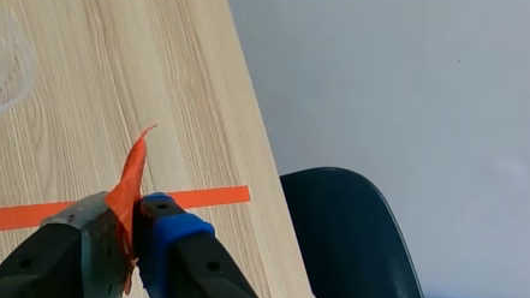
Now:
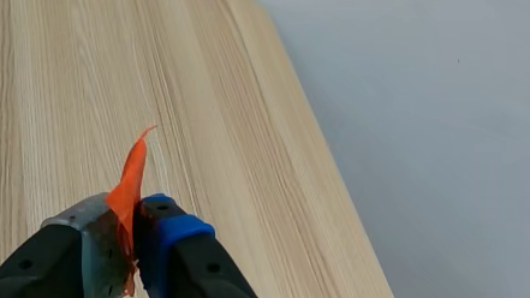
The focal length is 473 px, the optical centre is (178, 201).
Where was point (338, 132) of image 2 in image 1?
out of view
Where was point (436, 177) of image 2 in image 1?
[301, 16]
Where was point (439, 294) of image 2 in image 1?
[288, 135]
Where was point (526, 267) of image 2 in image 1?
[357, 109]
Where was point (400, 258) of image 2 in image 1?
[262, 98]
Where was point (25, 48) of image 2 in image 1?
out of view
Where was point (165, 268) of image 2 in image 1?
on the gripper
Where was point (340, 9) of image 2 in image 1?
out of view
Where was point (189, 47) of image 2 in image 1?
out of view
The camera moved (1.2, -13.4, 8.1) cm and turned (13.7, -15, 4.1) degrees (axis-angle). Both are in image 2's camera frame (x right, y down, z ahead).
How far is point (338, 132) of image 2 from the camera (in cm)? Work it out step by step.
In image 1: out of view, so can't triangulate
Depth by eye ~ 86.9 cm
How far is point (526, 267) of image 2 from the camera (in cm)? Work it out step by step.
In image 1: (357, 109)
Lens distortion: too large to triangulate
Depth by eye ~ 92.6 cm
